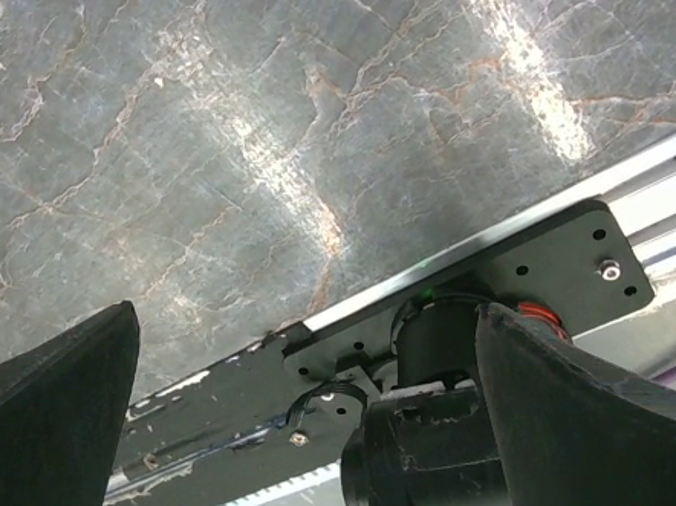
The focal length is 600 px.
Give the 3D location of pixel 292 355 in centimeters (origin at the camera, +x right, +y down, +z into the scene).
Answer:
(-2.7, 6.1, 35.6)

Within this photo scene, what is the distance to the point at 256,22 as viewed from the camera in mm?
261

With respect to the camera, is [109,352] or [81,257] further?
[81,257]

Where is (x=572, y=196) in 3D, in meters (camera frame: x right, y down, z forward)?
(0.115, -0.028, 0.296)

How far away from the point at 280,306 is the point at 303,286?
0.021 m

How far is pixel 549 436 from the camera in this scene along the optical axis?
0.105 metres

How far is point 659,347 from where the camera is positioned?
0.341 m

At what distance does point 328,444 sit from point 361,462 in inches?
6.78

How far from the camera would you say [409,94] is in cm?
27.4

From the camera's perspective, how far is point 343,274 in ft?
1.088

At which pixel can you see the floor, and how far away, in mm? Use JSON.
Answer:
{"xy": [205, 103], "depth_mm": 283}

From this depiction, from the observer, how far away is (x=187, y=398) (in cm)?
39.6

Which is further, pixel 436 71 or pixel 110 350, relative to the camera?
pixel 436 71

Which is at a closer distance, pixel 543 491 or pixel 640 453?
pixel 640 453

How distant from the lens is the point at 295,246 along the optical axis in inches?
12.77

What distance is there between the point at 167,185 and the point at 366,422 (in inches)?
6.32

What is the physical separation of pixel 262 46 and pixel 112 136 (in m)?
0.091

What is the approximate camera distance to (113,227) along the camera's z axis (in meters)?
0.326
